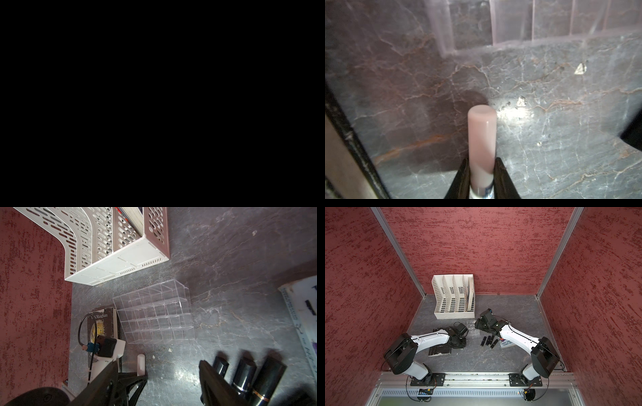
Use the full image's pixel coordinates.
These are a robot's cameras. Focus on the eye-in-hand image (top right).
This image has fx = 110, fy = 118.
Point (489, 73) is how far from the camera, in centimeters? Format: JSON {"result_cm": 7.4}
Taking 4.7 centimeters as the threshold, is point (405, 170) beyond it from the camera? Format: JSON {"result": true}
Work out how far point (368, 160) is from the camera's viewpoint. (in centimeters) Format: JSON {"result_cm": 8.1}
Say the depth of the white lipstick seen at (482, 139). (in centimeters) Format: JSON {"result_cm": 7.2}
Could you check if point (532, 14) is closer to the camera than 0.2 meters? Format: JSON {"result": true}
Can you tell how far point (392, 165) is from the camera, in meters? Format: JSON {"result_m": 0.087}
